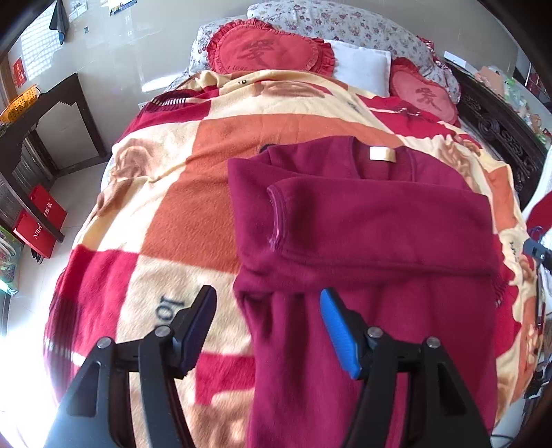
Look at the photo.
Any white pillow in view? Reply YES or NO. YES
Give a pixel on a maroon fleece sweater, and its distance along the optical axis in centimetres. (x=373, y=227), 20.4 cm
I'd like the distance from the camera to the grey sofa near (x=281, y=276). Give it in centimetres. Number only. grey sofa not found
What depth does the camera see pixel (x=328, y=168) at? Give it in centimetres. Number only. 24.7
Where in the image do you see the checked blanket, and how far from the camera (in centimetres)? (x=179, y=214), 21.8 cm
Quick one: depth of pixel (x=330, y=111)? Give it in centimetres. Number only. 29.4
